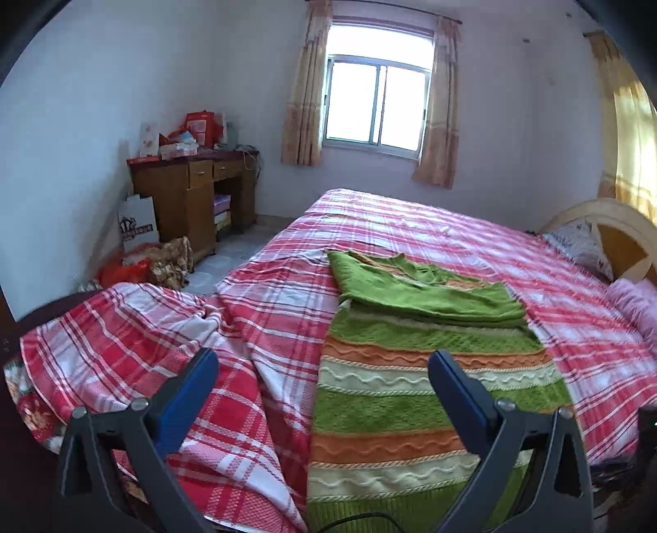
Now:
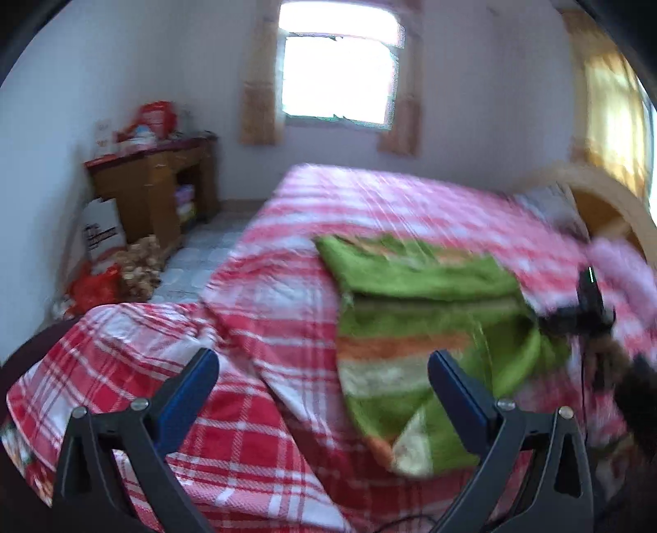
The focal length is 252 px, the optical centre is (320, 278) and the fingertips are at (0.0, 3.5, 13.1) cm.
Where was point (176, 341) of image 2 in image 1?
[186, 318]
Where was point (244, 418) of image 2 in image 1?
[225, 386]
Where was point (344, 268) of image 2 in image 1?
[349, 279]
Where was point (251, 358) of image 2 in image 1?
[246, 342]
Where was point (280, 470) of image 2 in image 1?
[243, 435]
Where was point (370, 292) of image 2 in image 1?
[369, 302]
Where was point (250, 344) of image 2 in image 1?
[249, 330]
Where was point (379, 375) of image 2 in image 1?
[359, 376]
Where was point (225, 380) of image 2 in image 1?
[219, 354]
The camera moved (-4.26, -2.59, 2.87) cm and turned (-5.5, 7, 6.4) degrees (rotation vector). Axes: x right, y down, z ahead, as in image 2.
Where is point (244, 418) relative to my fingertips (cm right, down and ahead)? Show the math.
In image 1: (225, 386)
Lens distortion: too large to triangulate
Depth by eye ~ 19.2 cm
Right of the camera ~ -6.8 cm
Down from the camera ~ 12.5 cm
From the fingertips = (right, down, depth) - fingertips = (-6.8, 12.5, 19.2) - (0.0, 3.5, 13.1) = (-6.8, 9.0, 6.1) cm
Between the fingers? no
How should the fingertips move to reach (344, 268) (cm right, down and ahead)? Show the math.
In image 1: (349, 279)
Lens distortion: small
Without the rotation = (349, 279) rotated by (5.5, -7, -6.4) degrees = (317, 253)
Parallax in x = 317 - 344 = -27 px
Pixels from centre = 317 - 320 = -3 px
Depth = (focal length * move right - pixels from centre * move ahead) / parallax = (252 * (-4.26) - (-3) * 2.87) / (-27) = (-1073.52 - (-8.61)) / (-27) = -1064.91 / (-27) = 39.4 cm
Right of the camera = (x - centre x) * depth / focal length = (344 - 320) * 39.4 / 252 = 3.8 cm
Down from the camera = (y - centre y) * depth / focal length = (268 - 278) * 39.4 / 252 = -1.6 cm
From the fingertips = (right, down, depth) - fingertips = (3.8, -1.6, 39.4) - (0.0, 3.5, 13.1) = (3.8, -5.1, 26.3) cm
Between the fingers? no
